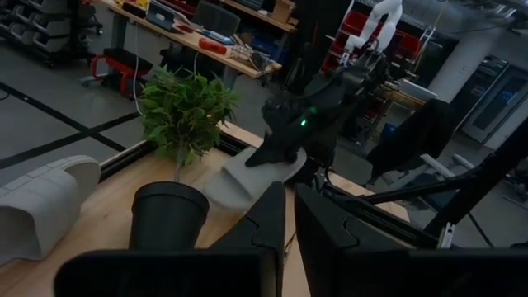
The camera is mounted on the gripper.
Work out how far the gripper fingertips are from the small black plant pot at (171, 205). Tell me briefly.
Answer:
That's about 0.318 m.
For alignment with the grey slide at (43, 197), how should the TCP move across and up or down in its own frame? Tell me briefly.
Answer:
It's 0.285 m to the left and 0.110 m down.
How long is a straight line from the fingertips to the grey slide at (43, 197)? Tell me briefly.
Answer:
Something like 0.359 m.
